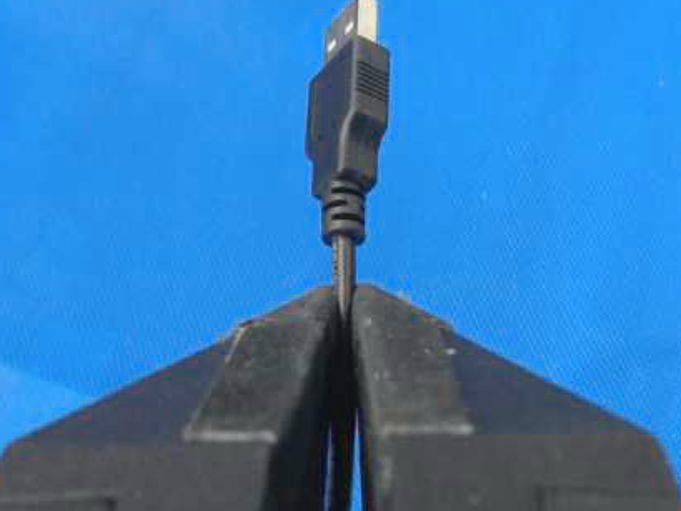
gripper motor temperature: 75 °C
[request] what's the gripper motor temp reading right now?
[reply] The gripper motor is reading 75 °C.
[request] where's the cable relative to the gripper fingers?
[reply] The cable is between the two gripper fingers.
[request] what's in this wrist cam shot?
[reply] Two dark gripper fingers are pinching a cable with a USB connector on its end, in front of a blue background.
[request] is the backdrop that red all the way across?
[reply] It's not red, it's blue.
[request] Where along the depth axis is the plug located at column 348, row 99, counting from the camera?
[reply] Approximately 15.1 cm
